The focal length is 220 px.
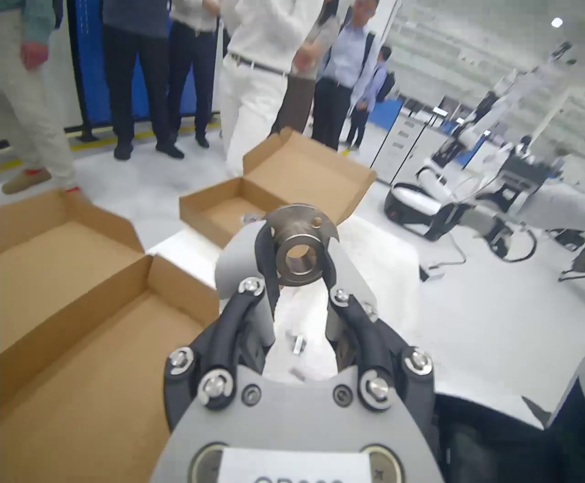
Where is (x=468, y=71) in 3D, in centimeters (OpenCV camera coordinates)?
(310.8, -302.4, 352.4)

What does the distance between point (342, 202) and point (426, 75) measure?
494.3 centimetres

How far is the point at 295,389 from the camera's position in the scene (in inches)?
2.43

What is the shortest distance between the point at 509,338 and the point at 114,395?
215.9 cm

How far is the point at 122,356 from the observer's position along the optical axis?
0.293 m

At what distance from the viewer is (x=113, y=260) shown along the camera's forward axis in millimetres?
339

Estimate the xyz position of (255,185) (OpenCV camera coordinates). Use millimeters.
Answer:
(-105, -165, 630)

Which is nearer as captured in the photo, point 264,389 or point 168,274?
point 264,389

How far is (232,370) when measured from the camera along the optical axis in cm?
6.6

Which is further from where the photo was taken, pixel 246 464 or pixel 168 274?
pixel 168 274

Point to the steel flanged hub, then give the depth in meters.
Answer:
(298,238), 0.128 meters

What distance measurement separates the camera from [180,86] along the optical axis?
172.5 centimetres

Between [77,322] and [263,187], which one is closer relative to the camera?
[77,322]

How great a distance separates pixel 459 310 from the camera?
1.501 m

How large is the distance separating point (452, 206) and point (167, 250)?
1.920ft

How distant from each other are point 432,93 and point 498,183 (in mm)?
4956

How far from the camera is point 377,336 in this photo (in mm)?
74

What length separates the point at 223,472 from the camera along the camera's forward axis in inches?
1.81
